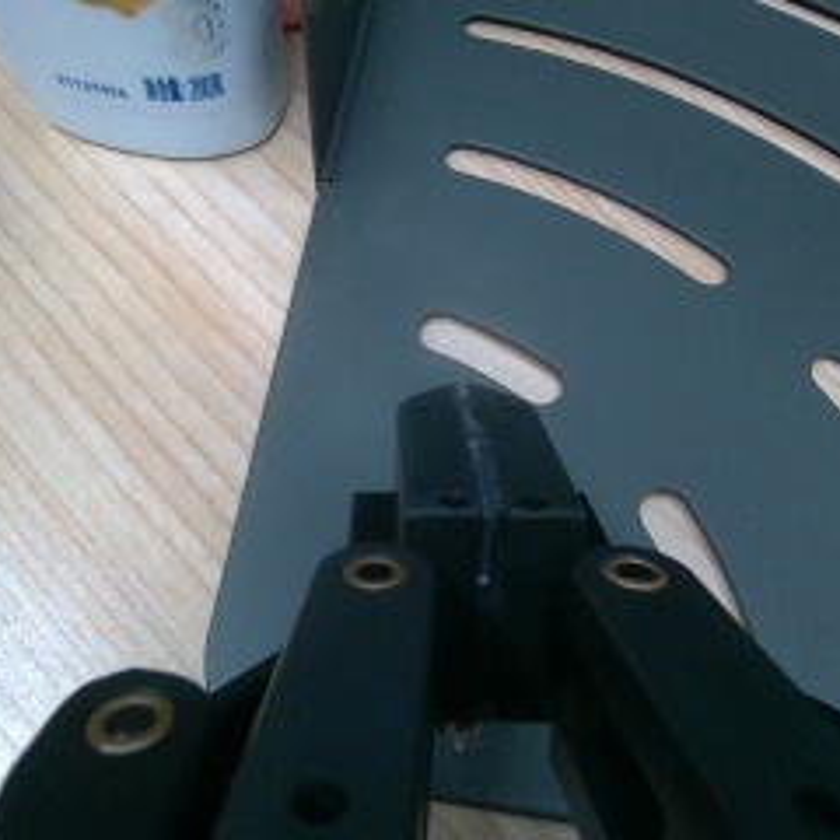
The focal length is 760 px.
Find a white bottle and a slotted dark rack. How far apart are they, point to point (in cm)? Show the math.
White bottle: pixel (155, 75), depth ≈ 12.8 cm
Slotted dark rack: pixel (698, 414), depth ≈ 12.1 cm
Gap in the image plane ≈ 10.6 cm
Depth gap = 12.8 − 12.1 = 0.7 cm
Straight-line distance = √(gap in the image plane² + depth gap²) = √(10.6² + 0.7²) = 10.6 cm
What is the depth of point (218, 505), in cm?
11.4
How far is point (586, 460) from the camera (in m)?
0.12
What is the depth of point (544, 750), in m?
0.08
